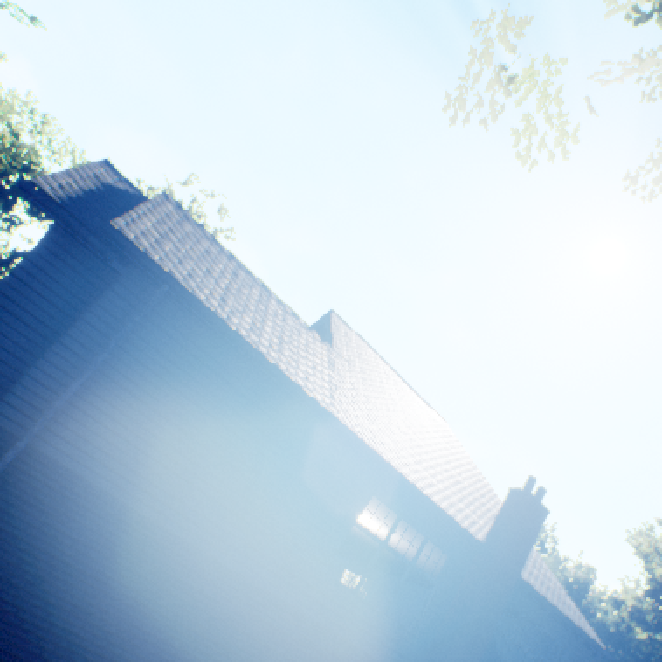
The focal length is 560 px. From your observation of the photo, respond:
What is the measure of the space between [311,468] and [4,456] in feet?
16.4

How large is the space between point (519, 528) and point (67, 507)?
954 cm

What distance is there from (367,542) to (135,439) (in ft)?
39.9

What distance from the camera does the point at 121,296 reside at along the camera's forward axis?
393 inches

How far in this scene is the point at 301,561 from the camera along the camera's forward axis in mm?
10569

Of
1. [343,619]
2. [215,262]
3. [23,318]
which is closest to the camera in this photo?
[23,318]

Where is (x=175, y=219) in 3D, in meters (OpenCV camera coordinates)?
(-3.07, -2.15, 12.57)

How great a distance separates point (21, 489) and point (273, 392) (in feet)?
14.0

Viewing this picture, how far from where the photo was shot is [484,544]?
1243cm

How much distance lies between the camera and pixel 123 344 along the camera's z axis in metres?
9.87

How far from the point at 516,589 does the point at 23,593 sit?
10.6m

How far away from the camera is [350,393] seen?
509 inches

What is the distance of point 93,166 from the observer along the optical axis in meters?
12.1

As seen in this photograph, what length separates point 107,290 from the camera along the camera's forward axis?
390 inches

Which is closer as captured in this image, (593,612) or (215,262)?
(215,262)

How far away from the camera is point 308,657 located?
10.3 m

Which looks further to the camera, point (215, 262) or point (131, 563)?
point (215, 262)

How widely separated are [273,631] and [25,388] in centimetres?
594

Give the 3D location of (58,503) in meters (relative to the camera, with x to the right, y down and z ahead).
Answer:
(-4.16, 2.75, 9.00)

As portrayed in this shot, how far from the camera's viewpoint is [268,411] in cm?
1080

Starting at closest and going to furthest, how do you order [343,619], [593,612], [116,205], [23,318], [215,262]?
[23,318], [343,619], [116,205], [215,262], [593,612]

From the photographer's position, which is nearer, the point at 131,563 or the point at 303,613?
the point at 131,563

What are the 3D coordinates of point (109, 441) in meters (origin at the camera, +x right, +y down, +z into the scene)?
(-3.53, 1.87, 9.49)
